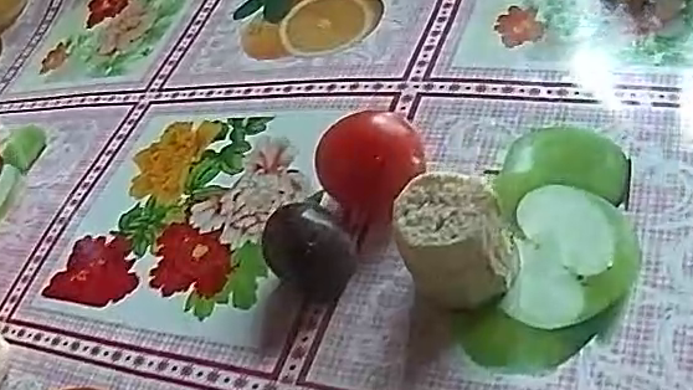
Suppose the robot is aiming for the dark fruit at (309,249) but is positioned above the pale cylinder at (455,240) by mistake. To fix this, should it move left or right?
left
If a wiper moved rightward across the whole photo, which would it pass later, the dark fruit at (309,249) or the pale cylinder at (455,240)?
the pale cylinder
